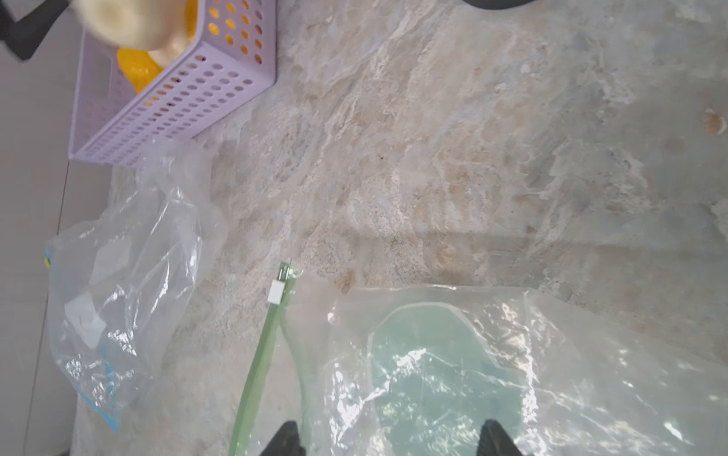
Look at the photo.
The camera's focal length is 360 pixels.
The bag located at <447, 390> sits 21.1 centimetres from the camera.
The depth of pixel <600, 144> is 17.5 centimetres.
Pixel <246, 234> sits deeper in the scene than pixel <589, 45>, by 18.5 centimetres.
